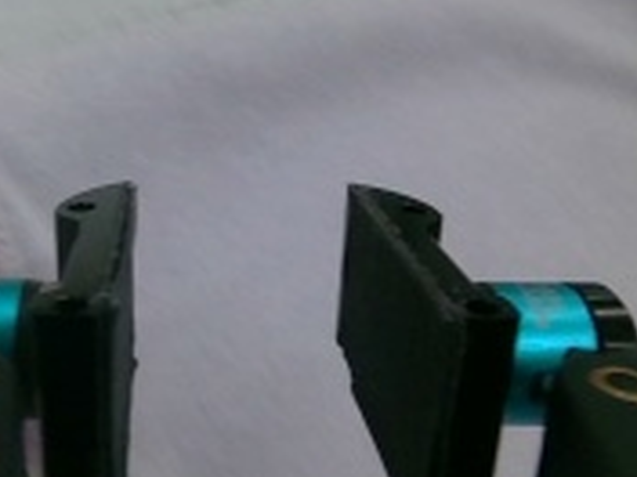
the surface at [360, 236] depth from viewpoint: 0.10 m
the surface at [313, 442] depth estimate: 0.16 m
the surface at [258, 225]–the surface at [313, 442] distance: 0.05 m
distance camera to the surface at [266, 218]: 0.19 m
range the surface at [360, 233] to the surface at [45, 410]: 0.05 m
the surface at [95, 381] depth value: 0.07 m
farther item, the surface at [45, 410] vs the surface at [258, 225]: The surface at [258, 225]
